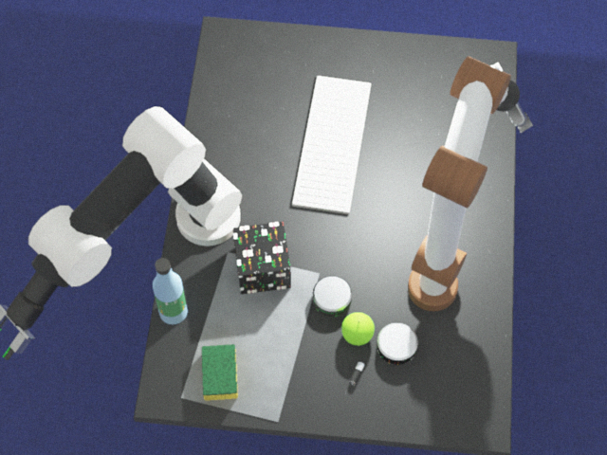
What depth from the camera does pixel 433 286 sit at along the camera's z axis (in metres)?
2.475

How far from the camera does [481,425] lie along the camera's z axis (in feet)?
7.922

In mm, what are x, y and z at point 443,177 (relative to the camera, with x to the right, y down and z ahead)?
(244, -87, 2040)

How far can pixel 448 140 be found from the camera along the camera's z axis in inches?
83.15

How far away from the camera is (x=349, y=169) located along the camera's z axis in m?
2.682

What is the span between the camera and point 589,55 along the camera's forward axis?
11.929 ft

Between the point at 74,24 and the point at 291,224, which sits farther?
the point at 74,24

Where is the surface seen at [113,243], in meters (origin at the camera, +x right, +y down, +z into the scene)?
(-0.540, 0.044, 3.319)

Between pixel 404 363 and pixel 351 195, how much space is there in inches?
16.43

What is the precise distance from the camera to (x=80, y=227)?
2224 millimetres

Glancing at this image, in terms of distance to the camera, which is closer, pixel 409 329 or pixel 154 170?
pixel 154 170

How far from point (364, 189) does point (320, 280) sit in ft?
0.888

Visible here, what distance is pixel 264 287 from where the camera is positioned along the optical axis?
2.535 m

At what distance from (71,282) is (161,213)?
113.8cm

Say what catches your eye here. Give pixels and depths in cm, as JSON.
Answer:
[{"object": "bottle", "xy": [169, 293], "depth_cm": 238.8}, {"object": "sponge", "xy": [219, 372], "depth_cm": 242.6}]

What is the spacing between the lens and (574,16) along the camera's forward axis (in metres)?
3.707

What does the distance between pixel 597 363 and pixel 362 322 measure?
98.6 centimetres

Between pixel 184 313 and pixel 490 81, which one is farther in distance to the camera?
pixel 184 313
